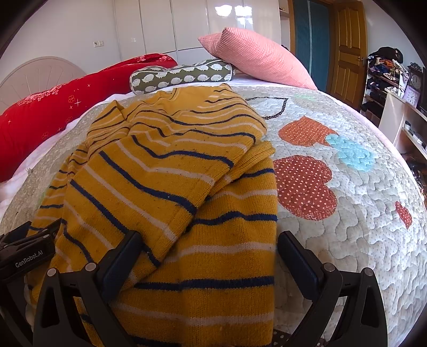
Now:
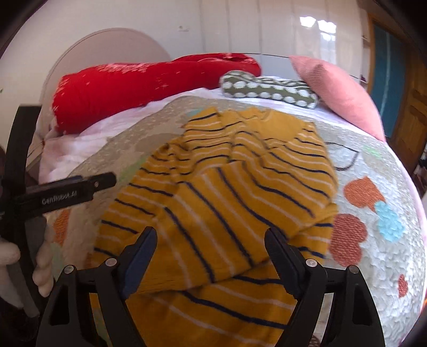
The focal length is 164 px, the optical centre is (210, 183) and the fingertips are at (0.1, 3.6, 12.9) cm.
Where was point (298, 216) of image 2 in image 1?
[210, 171]
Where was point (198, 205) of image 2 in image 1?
[81, 201]
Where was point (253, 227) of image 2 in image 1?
[143, 206]
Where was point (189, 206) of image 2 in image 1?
[73, 207]
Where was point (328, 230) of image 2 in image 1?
[268, 178]
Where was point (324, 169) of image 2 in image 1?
[241, 113]
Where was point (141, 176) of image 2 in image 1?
[50, 195]
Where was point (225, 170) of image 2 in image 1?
[109, 151]
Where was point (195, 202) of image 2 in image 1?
[78, 200]
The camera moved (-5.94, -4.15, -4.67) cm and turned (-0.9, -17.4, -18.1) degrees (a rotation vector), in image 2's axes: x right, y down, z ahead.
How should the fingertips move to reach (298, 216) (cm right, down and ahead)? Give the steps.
In image 1: (210, 171)
Lens distortion: too large to triangulate
Depth by eye ~ 16.1 cm
Right of the camera ~ 9.8 cm
Down from the camera ~ 3.6 cm
From the fingertips = (right, down, depth) - fingertips = (9.8, 3.6, 16.1) - (0.1, 3.6, 12.9) = (9.7, 0.0, 3.2) cm
Between the fingers? no
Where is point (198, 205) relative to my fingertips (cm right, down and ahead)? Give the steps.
In image 1: (81, 201)
Lens distortion: too large to triangulate
Depth by eye ~ 18.2 cm
Right of the camera = (x - centre x) * depth / focal length = (198 - 210) * 18.2 / 164 = -1.3 cm
Down from the camera = (y - centre y) * depth / focal length = (205 - 183) * 18.2 / 164 = 2.4 cm
From the fingertips = (right, down, depth) - fingertips = (-1.3, 2.4, 18.2) - (0.1, 3.6, 12.9) = (-1.4, -1.2, 5.3) cm
Between the fingers? no
